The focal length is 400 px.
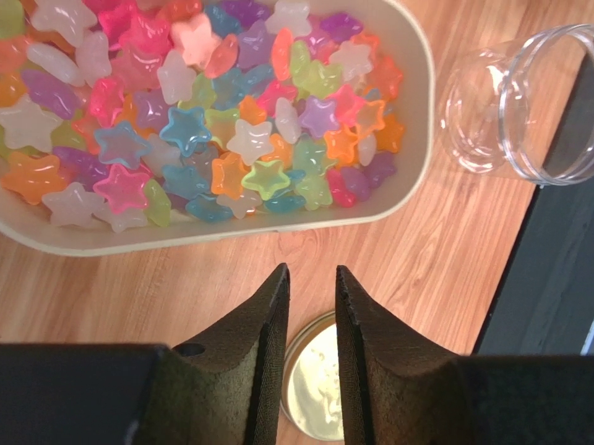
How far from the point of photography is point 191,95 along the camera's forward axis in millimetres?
176

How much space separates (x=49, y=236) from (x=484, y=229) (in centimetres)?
25.7

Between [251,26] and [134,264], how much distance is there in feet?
0.406

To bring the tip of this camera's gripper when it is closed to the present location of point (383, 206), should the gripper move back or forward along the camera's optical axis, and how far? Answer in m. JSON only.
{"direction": "forward", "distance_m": 0.050}

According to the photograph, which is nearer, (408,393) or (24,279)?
(408,393)

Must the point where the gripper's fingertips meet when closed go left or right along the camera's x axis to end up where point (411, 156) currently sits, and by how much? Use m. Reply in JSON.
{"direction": "right", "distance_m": 0.054}

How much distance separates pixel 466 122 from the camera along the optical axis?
0.256m

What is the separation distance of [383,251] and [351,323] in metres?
0.164

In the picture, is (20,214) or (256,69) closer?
(20,214)

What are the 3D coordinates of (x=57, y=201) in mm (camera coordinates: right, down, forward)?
(-96, -8, 164)

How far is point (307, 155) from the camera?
19.8cm

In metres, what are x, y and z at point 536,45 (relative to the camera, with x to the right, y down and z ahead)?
(0.123, -0.091, 0.199)

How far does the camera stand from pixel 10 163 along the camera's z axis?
0.157 m

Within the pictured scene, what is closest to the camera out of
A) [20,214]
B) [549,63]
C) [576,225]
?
[20,214]

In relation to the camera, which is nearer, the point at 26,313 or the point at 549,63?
the point at 26,313

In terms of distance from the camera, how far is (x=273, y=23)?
0.183m

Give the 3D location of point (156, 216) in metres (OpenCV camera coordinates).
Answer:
(-0.061, -0.003, 0.178)

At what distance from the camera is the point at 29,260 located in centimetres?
18.1

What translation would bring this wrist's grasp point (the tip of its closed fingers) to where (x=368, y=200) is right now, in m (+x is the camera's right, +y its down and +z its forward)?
(0.032, -0.032, 0.061)

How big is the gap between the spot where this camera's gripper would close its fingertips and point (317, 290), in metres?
0.091

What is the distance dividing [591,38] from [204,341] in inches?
9.78

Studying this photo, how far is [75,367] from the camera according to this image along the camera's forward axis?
0.033 metres

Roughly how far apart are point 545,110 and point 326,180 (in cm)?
18.9

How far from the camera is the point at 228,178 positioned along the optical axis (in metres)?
0.183

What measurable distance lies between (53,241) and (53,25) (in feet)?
0.269

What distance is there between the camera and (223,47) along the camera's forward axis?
0.563 ft

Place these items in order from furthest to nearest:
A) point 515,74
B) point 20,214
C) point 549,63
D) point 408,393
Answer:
point 549,63, point 515,74, point 20,214, point 408,393
